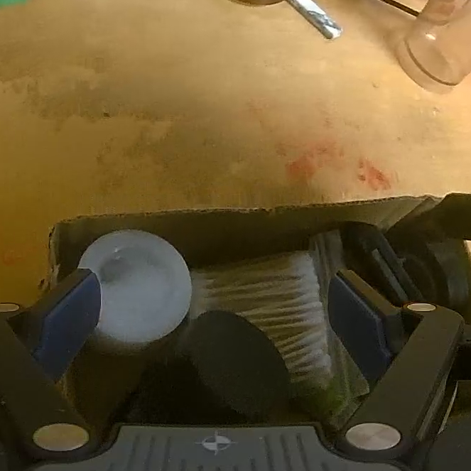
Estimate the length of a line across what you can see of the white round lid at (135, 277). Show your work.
Physical span: about 5.0 cm
Opposite edges: (127, 229), (148, 347)
Apparent span = sqrt((148 - 127)^2 + (347 - 229)^2) = 120 px
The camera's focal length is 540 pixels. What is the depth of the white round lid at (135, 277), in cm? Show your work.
Depth = focal length * physical span / apparent span = 540 * 5.0 / 120 = 22.5 cm
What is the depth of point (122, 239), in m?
0.219
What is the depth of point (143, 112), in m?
0.344
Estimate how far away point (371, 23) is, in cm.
45.5
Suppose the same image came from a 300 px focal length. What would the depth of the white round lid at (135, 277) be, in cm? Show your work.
Depth = focal length * physical span / apparent span = 300 * 5.0 / 120 = 12.5 cm
